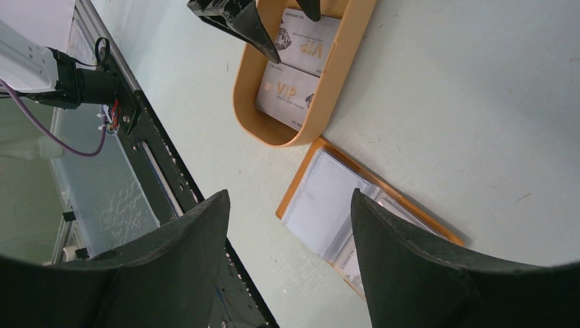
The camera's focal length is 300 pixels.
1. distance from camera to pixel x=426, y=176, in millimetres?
approximately 235 mm
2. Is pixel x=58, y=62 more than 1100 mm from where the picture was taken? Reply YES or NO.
NO
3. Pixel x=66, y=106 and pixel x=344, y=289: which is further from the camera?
pixel x=66, y=106
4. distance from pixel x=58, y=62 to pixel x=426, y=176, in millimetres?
approximately 554 mm
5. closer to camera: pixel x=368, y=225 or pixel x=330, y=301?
pixel x=368, y=225
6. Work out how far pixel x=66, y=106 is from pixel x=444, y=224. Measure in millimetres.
approximately 595 mm
